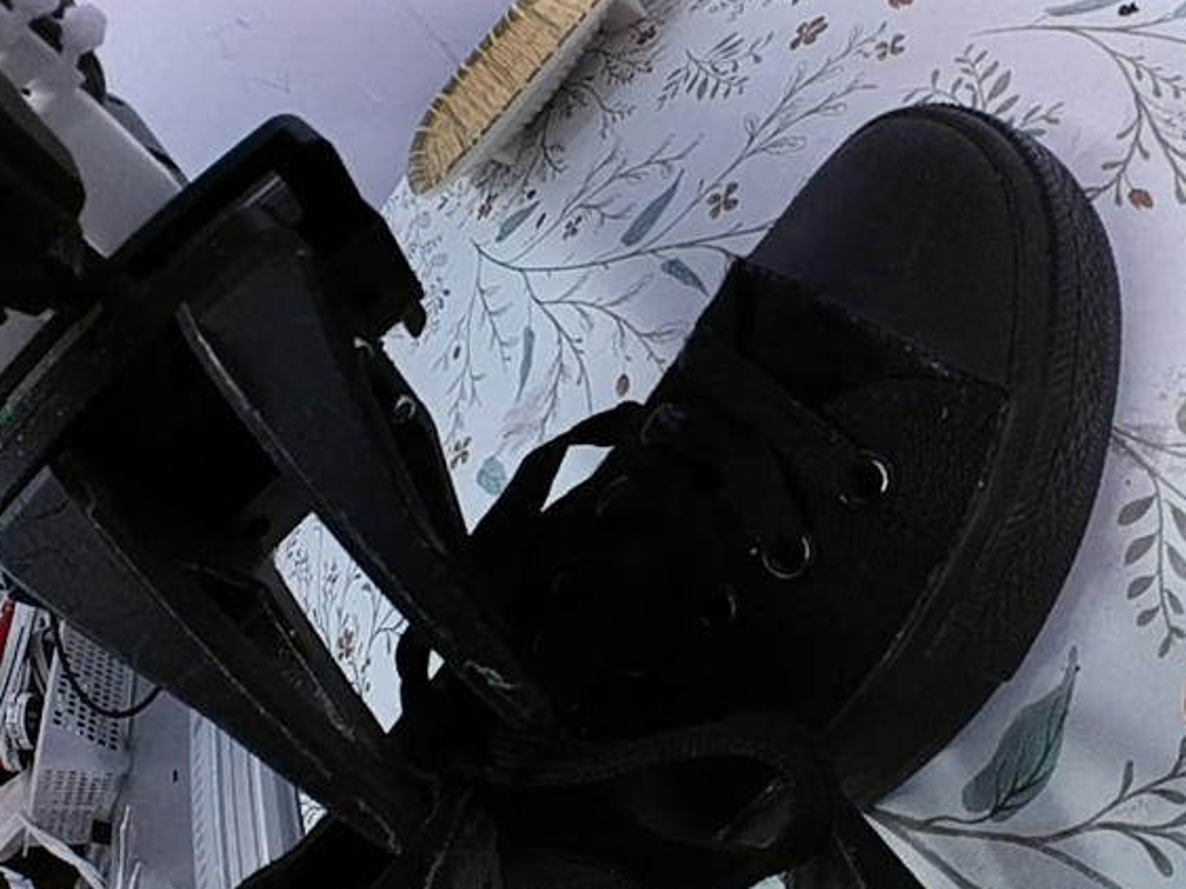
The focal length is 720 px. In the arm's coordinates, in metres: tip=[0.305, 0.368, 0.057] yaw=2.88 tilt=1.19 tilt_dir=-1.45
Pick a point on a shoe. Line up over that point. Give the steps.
Shoe: at (812, 555)
Where the gripper would land: (707, 816)
Gap right in the image ≈ 0.025 m
Gap up in the image ≈ 0.037 m
Image right, in the arm's axes = (cos(yaw), sin(yaw)) = (cos(2.88), sin(2.88)) = (-0.966, 0.259)
Image up, in the arm's axes = (-sin(yaw), cos(yaw)) = (-0.259, -0.966)
Move = gap right × image right + gap up × image up = 0.025 × (-0.966, 0.259) + 0.037 × (-0.259, -0.966) = (-0.034, -0.029) m
New position = tip + move = (0.305, 0.368) + (-0.034, -0.029) = (0.271, 0.339) m
Distance to move = √((-0.034)² + (-0.029)²) = 0.045 m
Already lined up (within 0.02 m)? 0.045 ≥ 0.02, so no
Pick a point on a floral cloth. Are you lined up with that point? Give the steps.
Floral cloth: at (1113, 812)
Where the gripper would land: (707, 816)
Gap right in the image ≈ 0.056 m
Gap up in the image ≈ -0.010 m
Image right, in the arm's axes = (cos(yaw), sin(yaw)) = (cos(2.88), sin(2.88)) = (-0.966, 0.259)
Image up, in the arm's axes = (-sin(yaw), cos(yaw)) = (-0.259, -0.966)
Move = gap right × image right + gap up × image up = 0.056 × (-0.966, 0.259) + (-0.010) × (-0.259, -0.966) = (-0.052, 0.024) m
New position = tip + move = (0.305, 0.368) + (-0.052, 0.024) = (0.253, 0.392) m
Distance to move = √((-0.052)² + 0.024²) = 0.057 m
Lined up (within 0.02 m)? 0.057 ≥ 0.02, so no
